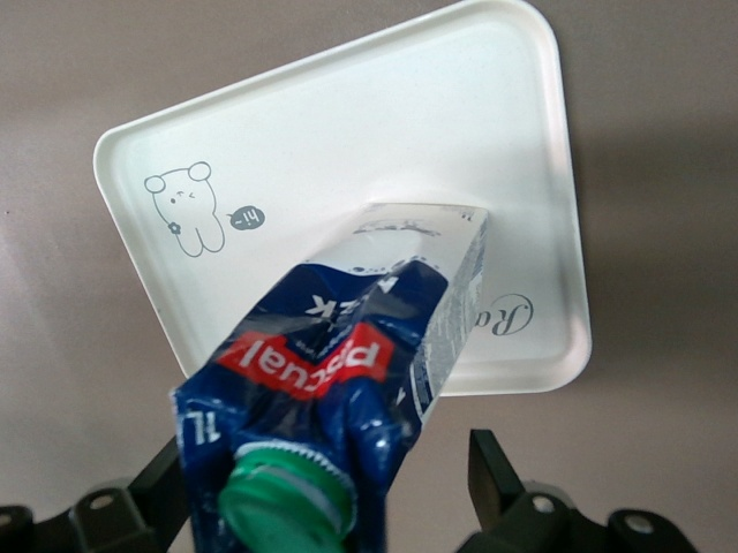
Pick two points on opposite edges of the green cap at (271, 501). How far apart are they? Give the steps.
Actual span ≈ 3.0 cm
Endpoints: (218, 501), (352, 501)
Span in pixels = 352 - 218 = 134 px
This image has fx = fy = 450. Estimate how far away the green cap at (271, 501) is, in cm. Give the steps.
Depth = focal length * actual span / span in pixels = 450 * 3.0 / 134 = 10.1 cm
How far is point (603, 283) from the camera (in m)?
0.25
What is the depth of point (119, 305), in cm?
38.0
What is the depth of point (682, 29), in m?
0.20
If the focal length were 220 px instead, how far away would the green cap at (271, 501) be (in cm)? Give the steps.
Depth = focal length * actual span / span in pixels = 220 * 3.0 / 134 = 4.9 cm
